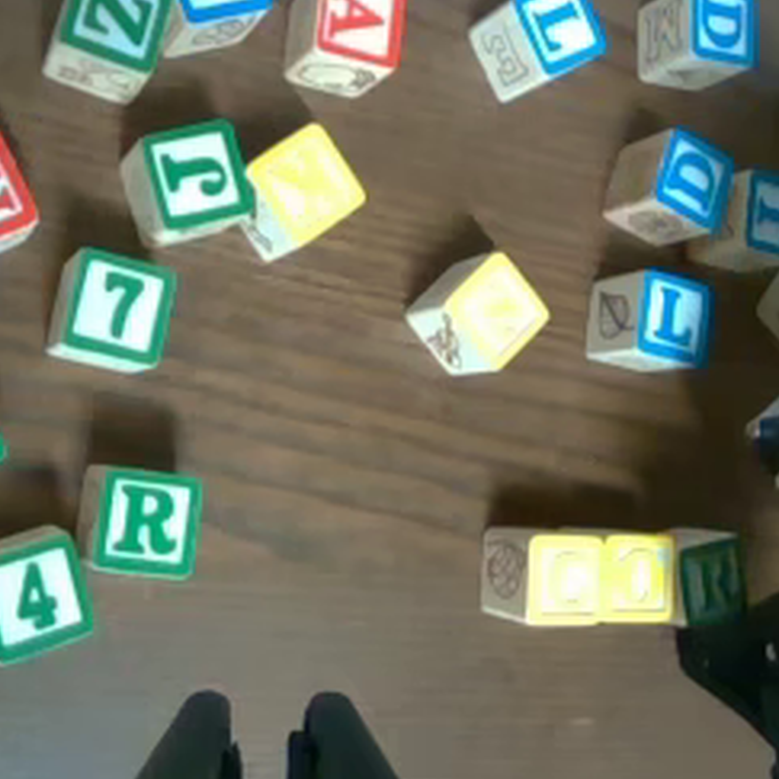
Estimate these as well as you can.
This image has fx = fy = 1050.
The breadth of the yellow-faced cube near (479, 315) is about 3.9cm.
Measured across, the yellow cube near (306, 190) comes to 3.7cm.
